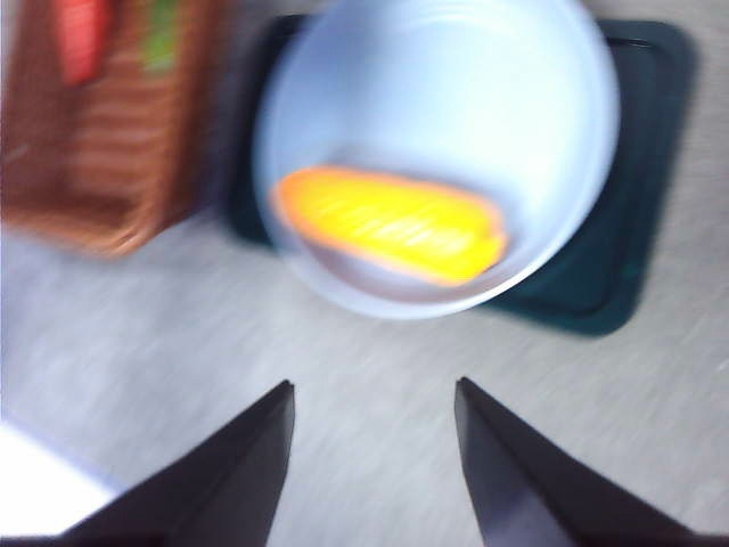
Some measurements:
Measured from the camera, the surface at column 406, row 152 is 31 centimeters away.
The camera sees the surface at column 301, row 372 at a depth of 33 centimeters.
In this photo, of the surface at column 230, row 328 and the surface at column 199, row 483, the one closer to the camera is the surface at column 199, row 483.
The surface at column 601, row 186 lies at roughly 26 centimeters from the camera.
